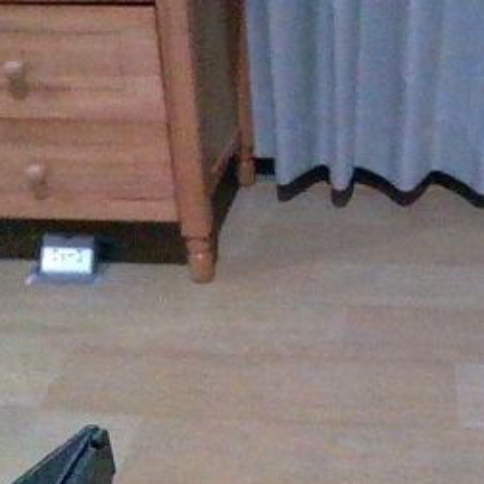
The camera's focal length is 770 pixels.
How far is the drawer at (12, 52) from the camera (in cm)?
95.6
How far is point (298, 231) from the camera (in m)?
1.330
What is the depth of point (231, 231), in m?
1.327
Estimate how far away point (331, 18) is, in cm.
123.2
